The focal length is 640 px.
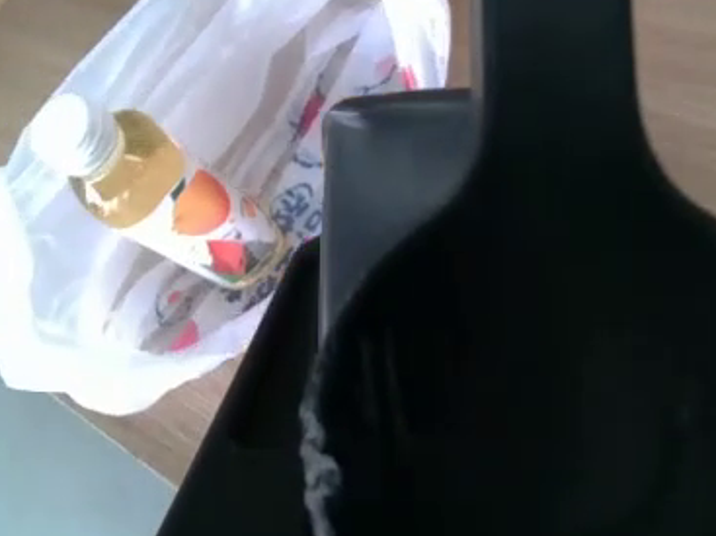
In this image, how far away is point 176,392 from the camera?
0.468 metres

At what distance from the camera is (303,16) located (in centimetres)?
49.7

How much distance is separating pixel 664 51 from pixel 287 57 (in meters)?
0.275

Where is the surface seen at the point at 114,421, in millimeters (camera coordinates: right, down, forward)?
(-182, 116, 479)

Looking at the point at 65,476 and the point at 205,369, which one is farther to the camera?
the point at 65,476

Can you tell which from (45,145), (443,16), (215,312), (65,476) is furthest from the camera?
(65,476)

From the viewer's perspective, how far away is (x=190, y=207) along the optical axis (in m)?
0.380

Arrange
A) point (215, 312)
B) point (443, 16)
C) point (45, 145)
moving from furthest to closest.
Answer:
point (215, 312) → point (443, 16) → point (45, 145)

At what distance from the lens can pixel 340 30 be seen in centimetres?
50.7

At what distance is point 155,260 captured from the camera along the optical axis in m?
0.495

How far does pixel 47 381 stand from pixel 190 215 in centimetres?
12.8

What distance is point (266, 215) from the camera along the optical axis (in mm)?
456

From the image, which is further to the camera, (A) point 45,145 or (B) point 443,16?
(B) point 443,16

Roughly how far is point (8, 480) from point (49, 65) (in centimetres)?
114.6

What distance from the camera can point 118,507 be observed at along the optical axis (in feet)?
4.308

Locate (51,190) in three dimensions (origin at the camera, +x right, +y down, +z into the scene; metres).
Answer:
(-0.189, -0.048, 0.403)

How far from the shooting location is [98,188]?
13.68 inches

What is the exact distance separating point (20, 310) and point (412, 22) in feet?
1.004

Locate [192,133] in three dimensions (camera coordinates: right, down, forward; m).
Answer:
(-0.121, -0.100, 0.478)

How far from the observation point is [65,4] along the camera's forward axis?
0.676 m

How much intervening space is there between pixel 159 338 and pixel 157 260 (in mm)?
63

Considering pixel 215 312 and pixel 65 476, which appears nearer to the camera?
pixel 215 312

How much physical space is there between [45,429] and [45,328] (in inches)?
46.58
